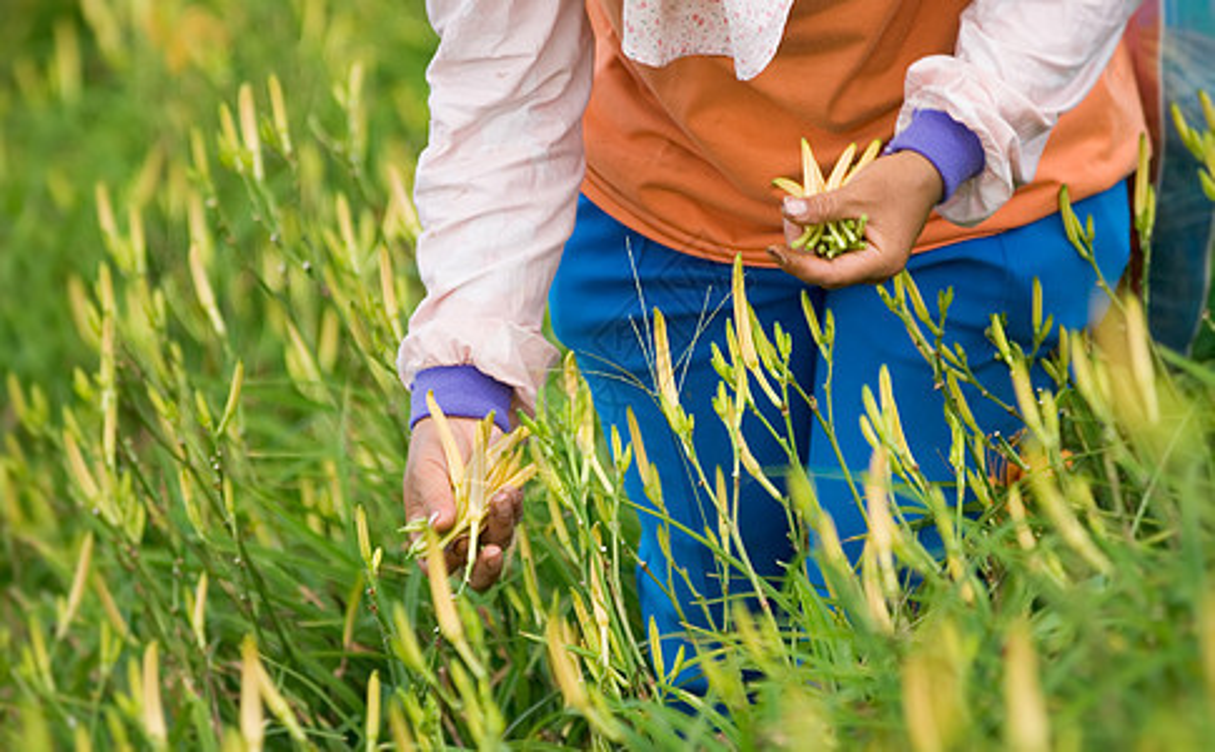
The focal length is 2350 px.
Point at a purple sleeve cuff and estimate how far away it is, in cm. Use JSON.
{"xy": [462, 394], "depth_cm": 192.8}
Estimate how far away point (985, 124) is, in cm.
177.5
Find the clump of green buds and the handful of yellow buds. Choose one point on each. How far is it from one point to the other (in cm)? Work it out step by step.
Clump of green buds: at (817, 184), depth ≈ 175.8 cm
Handful of yellow buds: at (474, 480), depth ≈ 182.3 cm
Gap across the image ≈ 34.3 cm
Depth gap = 182.3 − 175.8 = 6.5 cm
Total distance = √(gap across the image² + depth gap²) = √(34.3² + 6.5²) = 34.9 cm
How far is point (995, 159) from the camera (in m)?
1.785
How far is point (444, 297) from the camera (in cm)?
198.5
